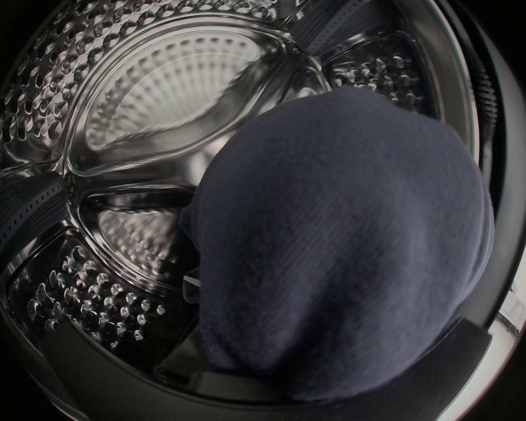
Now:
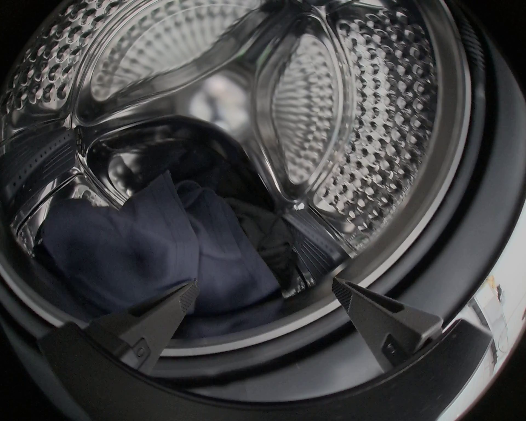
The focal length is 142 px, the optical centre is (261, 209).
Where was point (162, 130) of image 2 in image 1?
[162, 195]
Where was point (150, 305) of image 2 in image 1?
on the gripper
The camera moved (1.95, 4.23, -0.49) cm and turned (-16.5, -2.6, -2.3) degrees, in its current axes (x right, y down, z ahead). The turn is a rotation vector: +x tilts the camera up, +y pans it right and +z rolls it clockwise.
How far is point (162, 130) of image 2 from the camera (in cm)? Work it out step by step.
Match in image 1: (162, 195)
Lens distortion: too large to triangulate
Depth by eye ≈ 15.5 cm
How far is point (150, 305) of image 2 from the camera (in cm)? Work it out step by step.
Match in image 1: it moves with the camera, so can't triangulate
Depth by eye ≈ 5.2 cm
